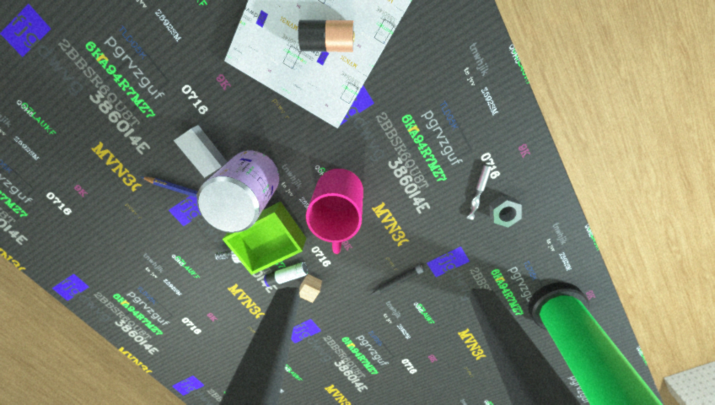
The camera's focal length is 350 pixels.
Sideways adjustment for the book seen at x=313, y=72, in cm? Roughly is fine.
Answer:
6 cm left.
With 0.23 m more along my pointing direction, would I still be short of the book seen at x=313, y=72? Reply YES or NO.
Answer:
YES.
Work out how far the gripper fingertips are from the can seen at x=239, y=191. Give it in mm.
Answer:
Approximately 323 mm.
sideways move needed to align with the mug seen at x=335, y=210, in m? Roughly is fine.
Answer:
0.04 m left.
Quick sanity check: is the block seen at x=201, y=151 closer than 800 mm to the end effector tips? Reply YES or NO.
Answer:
YES.
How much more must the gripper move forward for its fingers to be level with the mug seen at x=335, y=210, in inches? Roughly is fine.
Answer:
Approximately 15 in.
